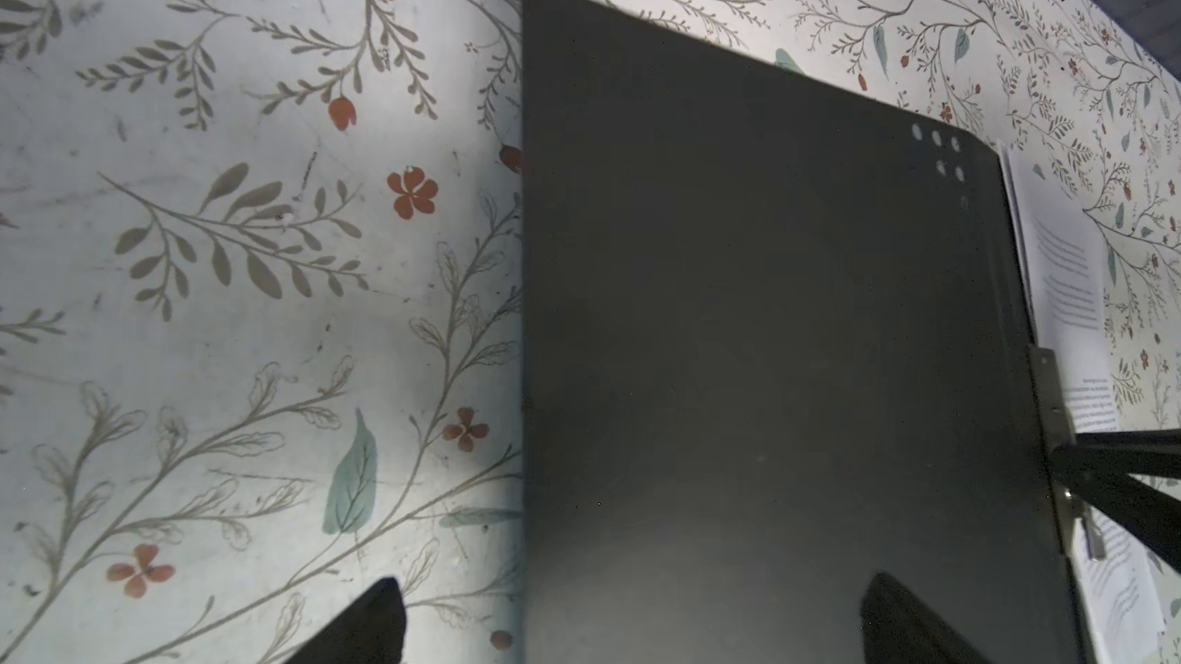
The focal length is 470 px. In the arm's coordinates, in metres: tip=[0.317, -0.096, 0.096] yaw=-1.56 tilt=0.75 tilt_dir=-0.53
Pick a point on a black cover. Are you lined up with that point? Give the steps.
Black cover: pixel (781, 418)
Going straight down, the gripper lands at: (544, 535)
Error right in the image ≈ 0.089 m
Error up in the image ≈ 0.034 m
Image right, in the arm's axes = (cos(yaw), sin(yaw)) = (cos(-1.56), sin(-1.56)) = (0.011, -1.000)
Image up, in the arm's axes = (-sin(yaw), cos(yaw)) = (1.000, 0.011)
Move = error right × image right + error up × image up = 0.089 × (0.011, -1.000) + 0.034 × (1.000, 0.011) = (0.035, -0.089) m
Goal = tip + move = (0.317, -0.096) + (0.035, -0.089) = (0.352, -0.185) m
Distance to move = √(0.035² + (-0.089)²) = 0.096 m
Lined up (within 0.02 m)? 0.096 ≥ 0.02, so no
